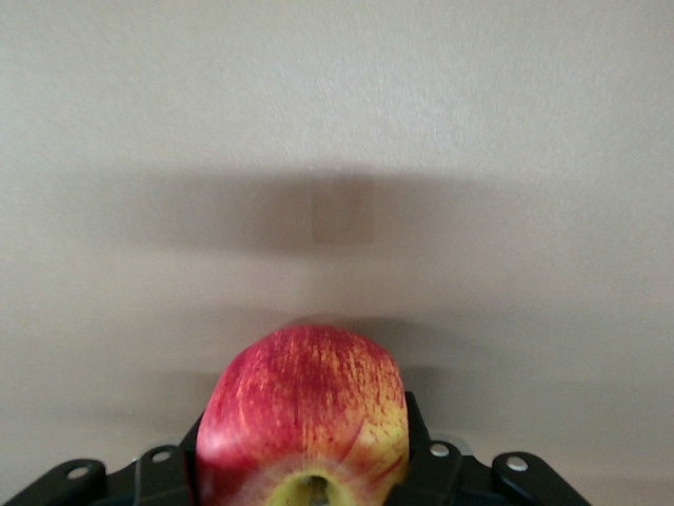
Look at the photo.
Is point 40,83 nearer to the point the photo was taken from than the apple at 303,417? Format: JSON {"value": false}
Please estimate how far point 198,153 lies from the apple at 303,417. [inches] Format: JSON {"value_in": 3.8}
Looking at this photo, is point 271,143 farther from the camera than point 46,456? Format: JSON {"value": false}
